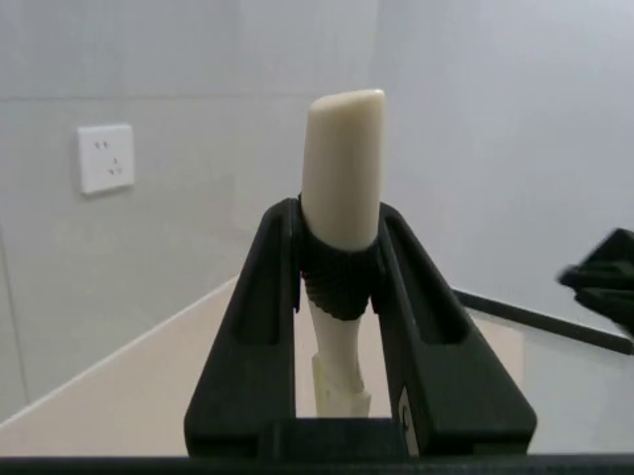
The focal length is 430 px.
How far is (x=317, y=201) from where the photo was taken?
0.093m

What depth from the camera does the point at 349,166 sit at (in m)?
0.088

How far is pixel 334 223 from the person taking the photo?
94 millimetres

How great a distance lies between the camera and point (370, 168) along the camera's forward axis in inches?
3.52

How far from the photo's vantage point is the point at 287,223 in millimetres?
101

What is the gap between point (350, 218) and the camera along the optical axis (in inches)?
3.67
